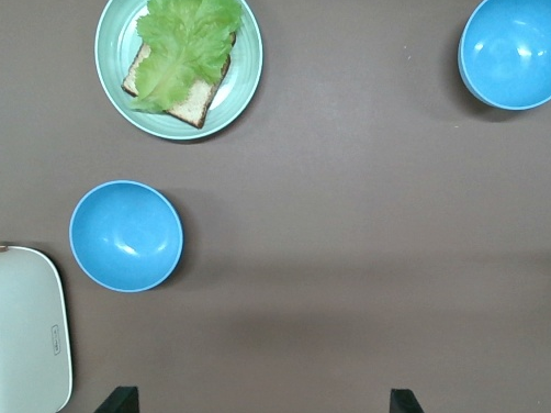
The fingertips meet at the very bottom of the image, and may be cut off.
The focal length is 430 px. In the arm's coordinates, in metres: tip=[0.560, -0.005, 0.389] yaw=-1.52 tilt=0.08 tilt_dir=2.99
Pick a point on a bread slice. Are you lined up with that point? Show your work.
Bread slice: at (193, 109)
Where the gripper would land: (290, 235)
Offset right in the picture ≈ -0.113 m
Offset up in the picture ≈ 0.159 m
Picture right, in the arm's axes = (cos(yaw), sin(yaw)) = (cos(-1.52), sin(-1.52)) = (0.051, -0.999)
Picture up, in the arm's axes = (-sin(yaw), cos(yaw)) = (0.999, 0.051)
Move = offset right × picture right + offset up × picture up = -0.113 × (0.051, -0.999) + 0.159 × (0.999, 0.051) = (0.153, 0.121) m
New position = tip + move = (0.560, -0.005) + (0.153, 0.121) = (0.713, 0.116) m
Length of the move = √(0.153² + 0.121²) = 0.195 m
Lined up (within 0.02 m)? 0.195 ≥ 0.02, so no
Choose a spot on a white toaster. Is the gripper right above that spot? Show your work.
White toaster: at (6, 369)
Where the gripper would land: (290, 235)
Offset right in the picture ≈ -0.299 m
Offset up in the picture ≈ -0.116 m
Picture right, in the arm's axes = (cos(yaw), sin(yaw)) = (cos(-1.52), sin(-1.52)) = (0.051, -0.999)
Picture up, in the arm's axes = (-sin(yaw), cos(yaw)) = (0.999, 0.051)
Move = offset right × picture right + offset up × picture up = -0.299 × (0.051, -0.999) + (-0.116) × (0.999, 0.051) = (-0.131, 0.293) m
New position = tip + move = (0.560, -0.005) + (-0.131, 0.293) = (0.429, 0.288) m
Length of the move = √((-0.131)² + 0.293²) = 0.321 m
Lined up (within 0.02 m)? 0.321 ≥ 0.02, so no
